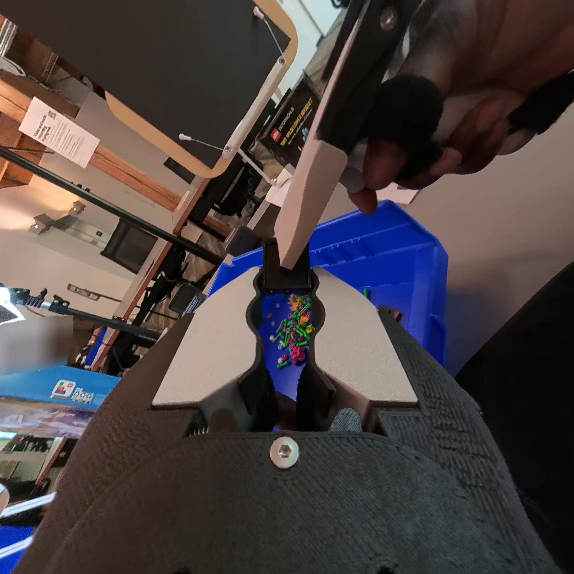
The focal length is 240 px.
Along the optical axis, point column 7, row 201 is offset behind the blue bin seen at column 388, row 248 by 3708 mm.
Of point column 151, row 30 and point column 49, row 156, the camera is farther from point column 49, row 156.
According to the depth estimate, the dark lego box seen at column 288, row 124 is 416 mm from the camera.
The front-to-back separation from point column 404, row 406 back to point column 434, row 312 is 117 mm.
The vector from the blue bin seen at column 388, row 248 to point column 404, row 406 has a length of 176 mm.
